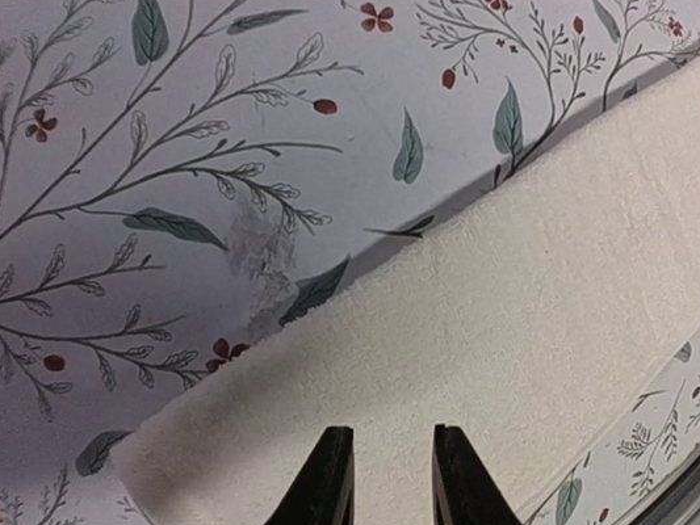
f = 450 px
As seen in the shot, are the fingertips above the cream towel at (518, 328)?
No

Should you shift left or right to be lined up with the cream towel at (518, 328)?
Right

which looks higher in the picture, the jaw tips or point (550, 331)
Point (550, 331)

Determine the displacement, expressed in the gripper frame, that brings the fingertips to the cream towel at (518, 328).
4.8 centimetres right, 2.2 centimetres down, 6.8 centimetres forward

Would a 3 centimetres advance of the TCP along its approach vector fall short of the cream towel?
Yes

